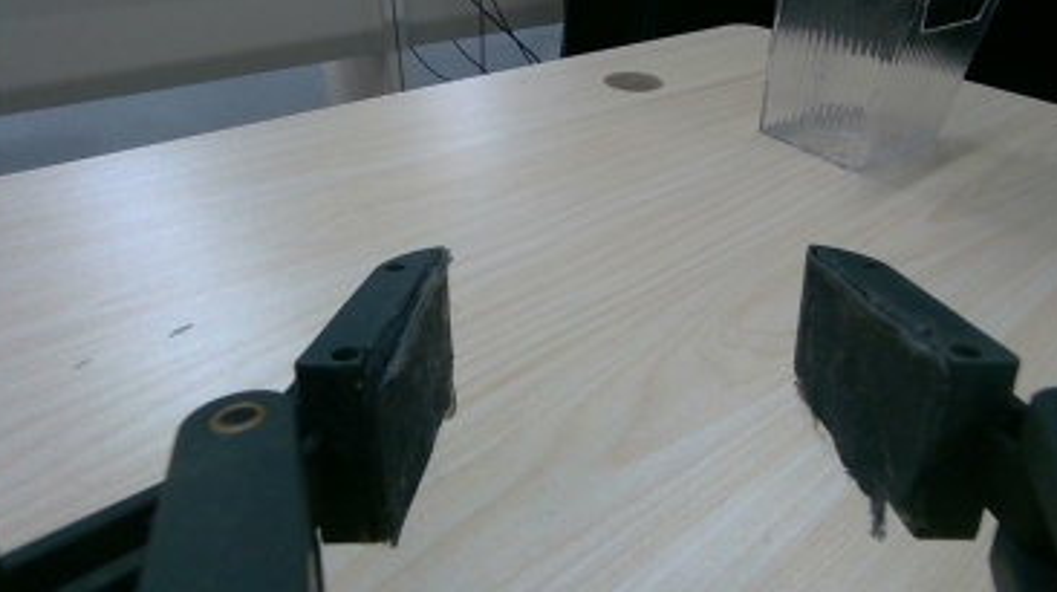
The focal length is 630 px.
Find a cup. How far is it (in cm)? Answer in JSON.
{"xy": [873, 53], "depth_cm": 34.7}
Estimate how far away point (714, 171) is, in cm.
37.9
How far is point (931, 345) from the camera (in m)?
0.07
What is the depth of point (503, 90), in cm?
48.8
